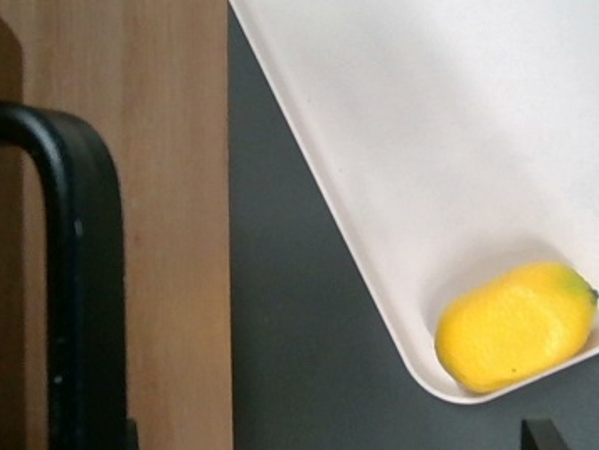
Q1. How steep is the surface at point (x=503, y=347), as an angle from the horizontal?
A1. 2 degrees

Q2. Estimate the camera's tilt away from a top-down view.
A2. 25 degrees

